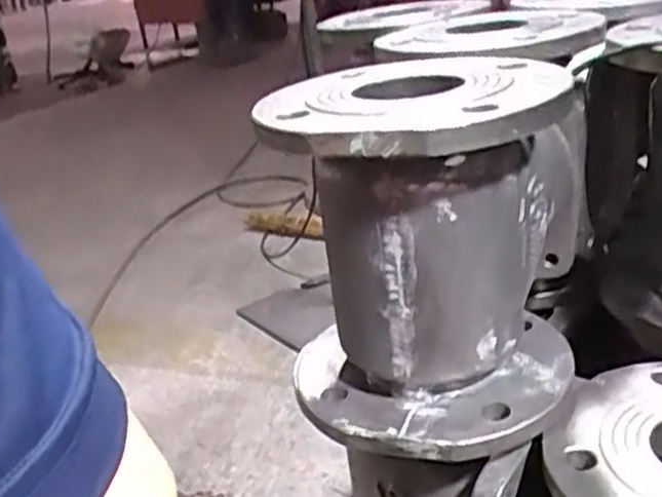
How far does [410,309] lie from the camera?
1.392 feet

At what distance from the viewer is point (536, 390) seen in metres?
0.464

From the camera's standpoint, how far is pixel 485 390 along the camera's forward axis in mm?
468

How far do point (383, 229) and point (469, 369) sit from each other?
108mm

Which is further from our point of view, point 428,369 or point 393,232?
point 428,369

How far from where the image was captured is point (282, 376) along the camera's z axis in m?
1.298

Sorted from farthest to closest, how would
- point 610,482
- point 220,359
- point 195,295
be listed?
point 195,295, point 220,359, point 610,482

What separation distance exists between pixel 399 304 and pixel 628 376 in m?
0.176

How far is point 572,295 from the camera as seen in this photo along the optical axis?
585 millimetres

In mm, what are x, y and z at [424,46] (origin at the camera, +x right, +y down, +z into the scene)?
(55, -120, 451)

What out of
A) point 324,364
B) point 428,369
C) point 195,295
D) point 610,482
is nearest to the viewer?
point 610,482

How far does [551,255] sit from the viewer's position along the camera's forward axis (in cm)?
52.6

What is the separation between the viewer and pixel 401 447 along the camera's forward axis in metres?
0.438

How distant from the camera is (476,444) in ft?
1.396

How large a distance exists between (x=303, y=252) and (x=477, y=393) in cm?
116.2

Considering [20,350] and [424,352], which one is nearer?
[20,350]

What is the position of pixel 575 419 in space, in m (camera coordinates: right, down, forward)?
(0.147, 0.103, 0.457)

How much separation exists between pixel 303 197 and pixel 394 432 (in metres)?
1.388

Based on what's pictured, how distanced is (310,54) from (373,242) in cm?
83.7

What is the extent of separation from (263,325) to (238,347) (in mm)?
66

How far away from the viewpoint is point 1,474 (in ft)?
0.640

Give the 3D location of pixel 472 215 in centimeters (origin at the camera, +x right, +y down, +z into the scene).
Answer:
(7.5, -1.8, 40.0)

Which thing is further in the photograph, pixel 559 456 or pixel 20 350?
pixel 559 456
